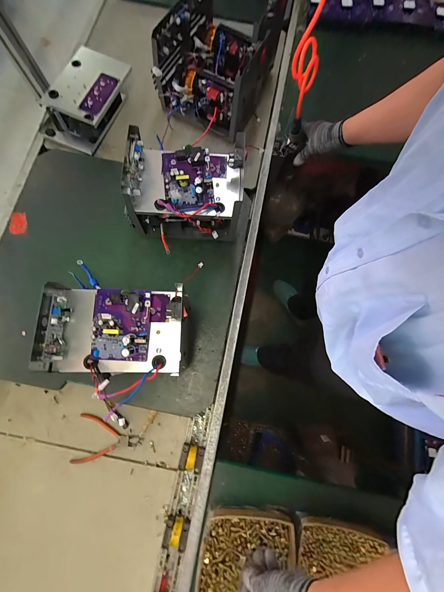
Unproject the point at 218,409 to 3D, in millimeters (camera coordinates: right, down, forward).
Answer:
(-8, 252, 567)

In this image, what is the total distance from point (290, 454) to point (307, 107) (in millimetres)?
1368

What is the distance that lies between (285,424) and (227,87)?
1.308 m

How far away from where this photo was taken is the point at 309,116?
86.2cm

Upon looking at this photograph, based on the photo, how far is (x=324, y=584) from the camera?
13.44 inches

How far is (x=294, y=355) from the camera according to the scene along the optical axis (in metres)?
1.102

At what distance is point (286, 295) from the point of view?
139.5 cm

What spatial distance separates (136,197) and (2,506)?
0.766m

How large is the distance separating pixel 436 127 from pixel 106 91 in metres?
0.782

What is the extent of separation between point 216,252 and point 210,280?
7.3 centimetres

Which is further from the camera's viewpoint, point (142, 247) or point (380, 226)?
point (142, 247)

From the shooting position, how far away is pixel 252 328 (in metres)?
1.357

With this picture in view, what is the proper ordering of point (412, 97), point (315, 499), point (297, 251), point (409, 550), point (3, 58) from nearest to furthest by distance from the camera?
point (409, 550)
point (412, 97)
point (315, 499)
point (3, 58)
point (297, 251)

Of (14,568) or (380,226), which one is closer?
(380,226)

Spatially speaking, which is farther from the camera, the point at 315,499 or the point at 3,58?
the point at 3,58

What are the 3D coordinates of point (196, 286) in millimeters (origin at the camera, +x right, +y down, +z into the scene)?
(-66, -24, 651)

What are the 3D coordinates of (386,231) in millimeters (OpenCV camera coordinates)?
(175, -68, 270)

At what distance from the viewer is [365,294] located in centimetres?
28.5

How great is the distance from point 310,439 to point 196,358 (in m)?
0.910

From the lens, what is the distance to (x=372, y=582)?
0.298 meters

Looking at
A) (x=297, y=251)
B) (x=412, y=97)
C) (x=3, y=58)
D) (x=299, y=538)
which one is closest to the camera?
(x=412, y=97)

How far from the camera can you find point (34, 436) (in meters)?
0.616

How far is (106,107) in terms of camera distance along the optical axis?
2.191 ft
